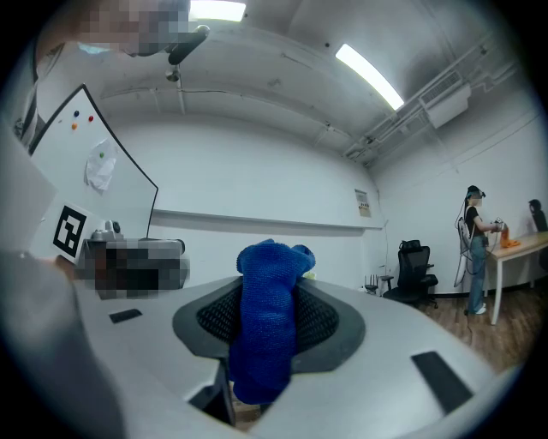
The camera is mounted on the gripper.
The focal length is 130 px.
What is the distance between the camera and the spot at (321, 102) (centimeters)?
163.4
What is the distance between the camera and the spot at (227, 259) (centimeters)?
135.9
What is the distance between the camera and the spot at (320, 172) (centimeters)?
201.6
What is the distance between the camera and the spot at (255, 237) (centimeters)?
153.9
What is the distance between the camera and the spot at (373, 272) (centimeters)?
198.3
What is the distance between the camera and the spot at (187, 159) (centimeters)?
134.9
